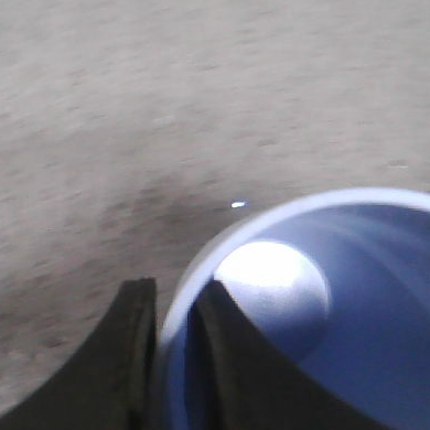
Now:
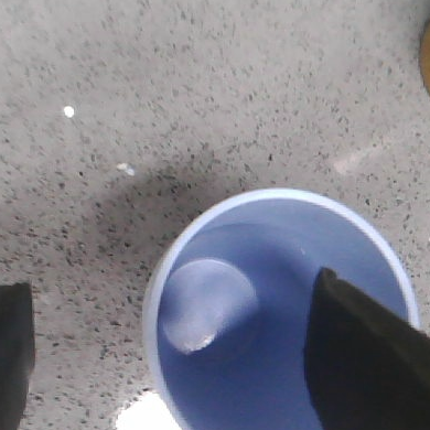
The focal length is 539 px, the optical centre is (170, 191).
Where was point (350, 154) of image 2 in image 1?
out of view
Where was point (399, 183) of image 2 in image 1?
out of view
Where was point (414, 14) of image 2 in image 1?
out of view
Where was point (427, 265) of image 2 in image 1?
out of view
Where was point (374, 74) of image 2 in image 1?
out of view
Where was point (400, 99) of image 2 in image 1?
out of view
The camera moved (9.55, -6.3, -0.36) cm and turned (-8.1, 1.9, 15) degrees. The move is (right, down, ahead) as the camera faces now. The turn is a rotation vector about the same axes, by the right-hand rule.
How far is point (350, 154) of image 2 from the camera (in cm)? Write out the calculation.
Match in image 1: out of view, so can't triangulate
Depth by eye ≈ 27.4 cm
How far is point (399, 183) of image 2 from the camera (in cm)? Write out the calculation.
Match in image 1: out of view, so can't triangulate
Depth by eye ≈ 27.5 cm
